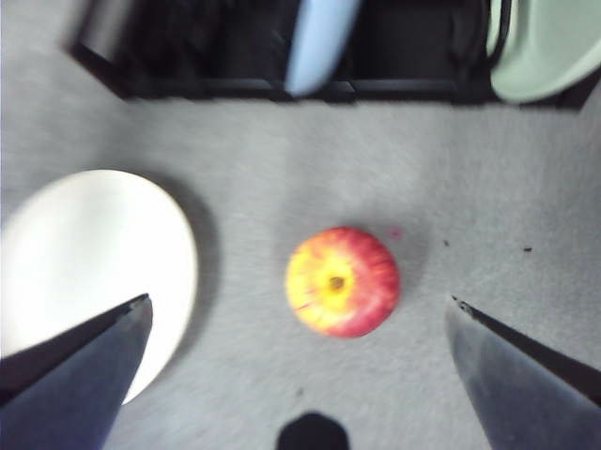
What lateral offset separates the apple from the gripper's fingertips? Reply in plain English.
Looks like 22 millimeters to the right.
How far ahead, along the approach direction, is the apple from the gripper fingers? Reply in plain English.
The apple is 112 millimeters ahead.
